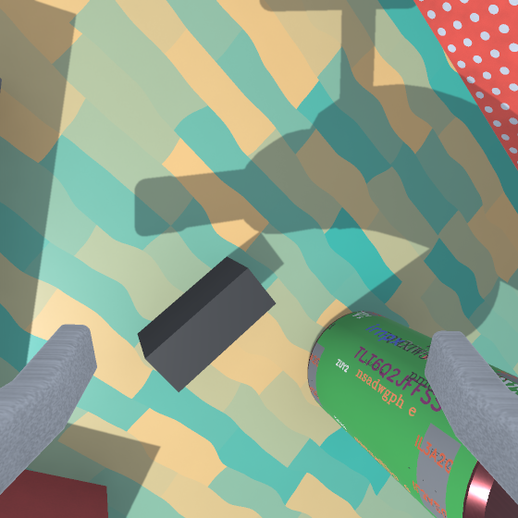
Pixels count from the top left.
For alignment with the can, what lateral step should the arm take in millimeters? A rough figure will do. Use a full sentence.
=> The sideways correction needed to align the end effector with the can is 58 millimeters to the right.
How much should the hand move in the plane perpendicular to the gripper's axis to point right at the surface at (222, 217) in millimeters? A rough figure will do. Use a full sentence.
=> For the TCP to aim directly at the surface at (222, 217), the required in-plane correction is 21 millimeters to the left and 1 millimeter up.
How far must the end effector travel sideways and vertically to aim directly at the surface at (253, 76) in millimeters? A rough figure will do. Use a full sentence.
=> Centering the claw on the surface at (253, 76) means moving it 5 millimeters to the left and 66 millimeters up.
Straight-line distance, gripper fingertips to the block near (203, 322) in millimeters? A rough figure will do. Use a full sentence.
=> The gap from the gripper tips to the block near (203, 322) is around 71 millimeters.
